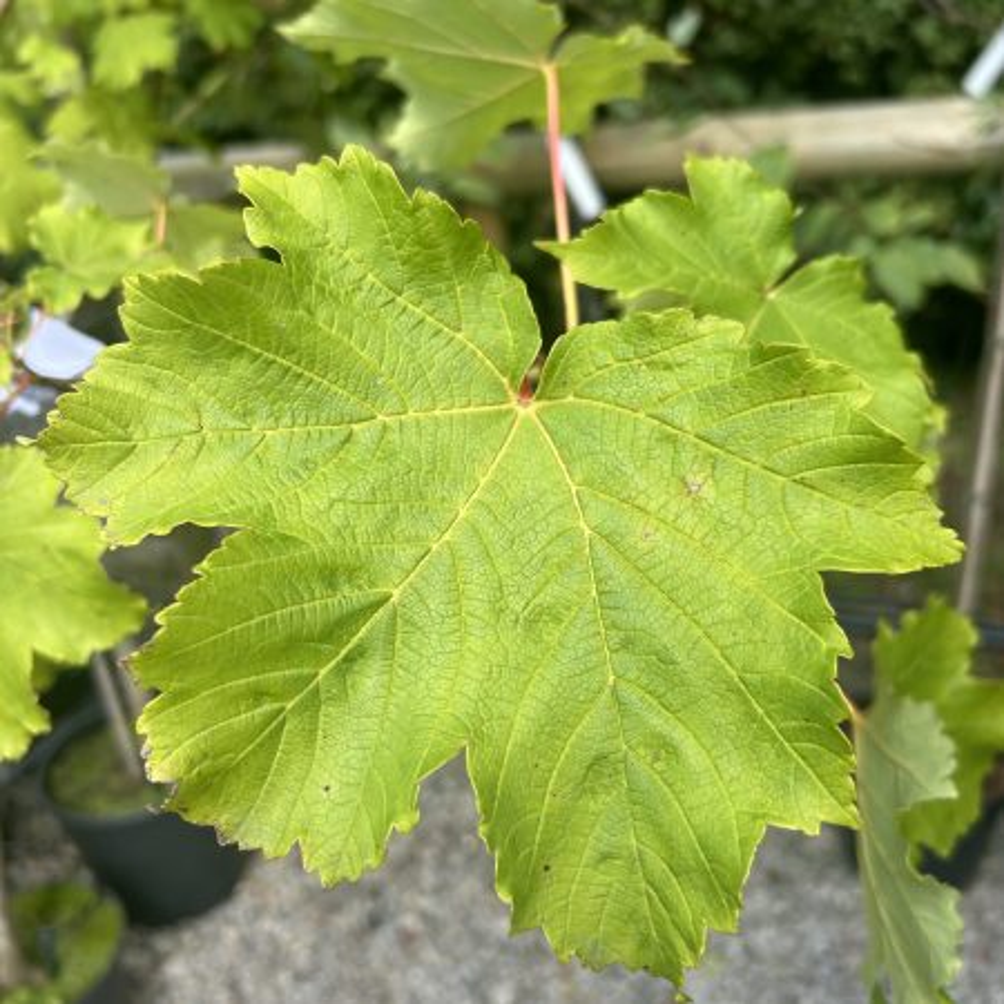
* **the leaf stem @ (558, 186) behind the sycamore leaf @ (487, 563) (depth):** 6 cm.
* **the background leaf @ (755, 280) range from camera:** 41 cm.
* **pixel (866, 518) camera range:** 35 cm.
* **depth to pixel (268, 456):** 35 cm.
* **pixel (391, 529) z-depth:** 35 cm.
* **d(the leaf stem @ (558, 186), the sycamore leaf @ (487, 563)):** 10 cm.
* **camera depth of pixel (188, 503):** 35 cm.
